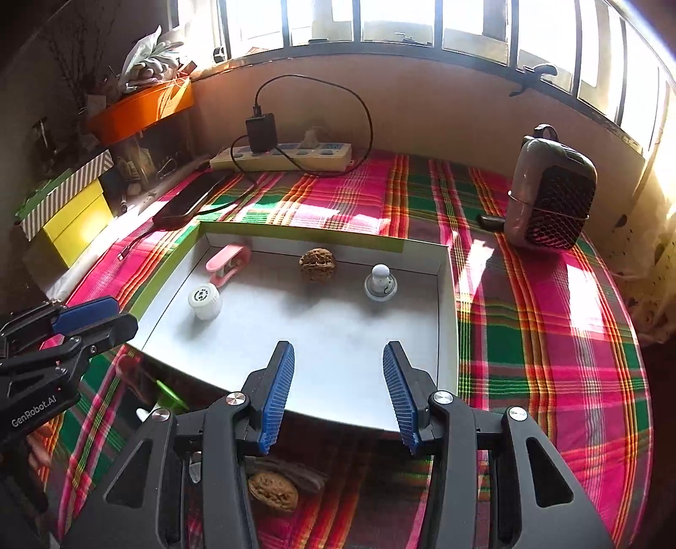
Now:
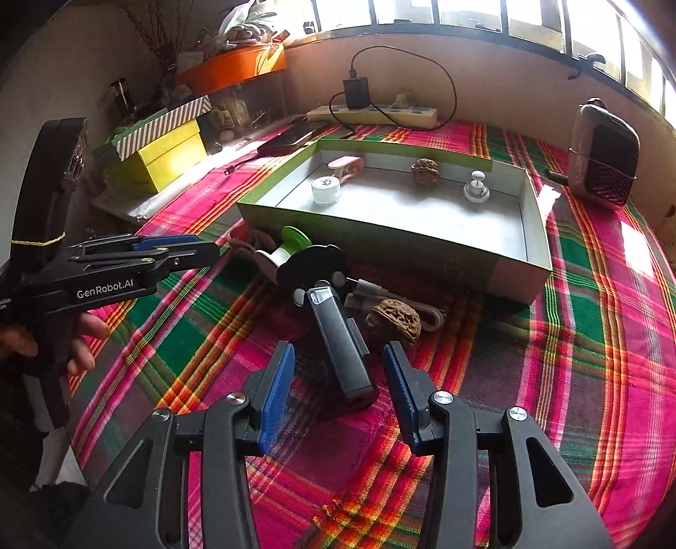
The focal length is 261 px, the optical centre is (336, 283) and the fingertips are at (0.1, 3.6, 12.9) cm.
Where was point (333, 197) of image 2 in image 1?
[211, 312]
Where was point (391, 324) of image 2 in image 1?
[262, 505]
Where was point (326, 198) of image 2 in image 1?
[205, 314]
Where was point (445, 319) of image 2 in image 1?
[327, 482]
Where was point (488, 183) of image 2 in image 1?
[398, 265]
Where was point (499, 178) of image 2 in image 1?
[412, 258]
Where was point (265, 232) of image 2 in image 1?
[147, 372]
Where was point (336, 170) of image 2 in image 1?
[215, 272]
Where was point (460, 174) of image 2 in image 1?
[363, 257]
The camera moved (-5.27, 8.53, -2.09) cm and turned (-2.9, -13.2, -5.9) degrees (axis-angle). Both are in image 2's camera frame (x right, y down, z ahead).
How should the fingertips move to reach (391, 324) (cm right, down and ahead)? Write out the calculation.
Same point in image 1: (262, 505)
Lens distortion: too large to triangulate
Estimated depth ≈ 12.7 cm
Right of the camera = (x - centre x) × depth / focal length = (391 - 336) × 12.7 / 261 = 2.7 cm
Down from the camera = (y - centre y) × depth / focal length = (324 - 283) × 12.7 / 261 = 2.0 cm
Offset = (right, down, depth) - fingertips = (2.7, 2.0, 12.7) - (0.1, 3.6, 12.9) = (2.6, -1.6, -0.2) cm
Would closing now pinch that exact spot? maybe
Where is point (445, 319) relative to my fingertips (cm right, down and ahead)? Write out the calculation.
Same point in image 1: (327, 482)
Lens distortion: too large to triangulate
Estimated depth ≈ 14.7 cm
Right of the camera ≈ 6.7 cm
Down from the camera ≈ 2.2 cm
Offset = (right, down, depth) - fingertips = (6.7, 2.2, 14.7) - (0.1, 3.6, 12.9) = (6.6, -1.4, 1.8) cm
Would closing now pinch that exact spot? no
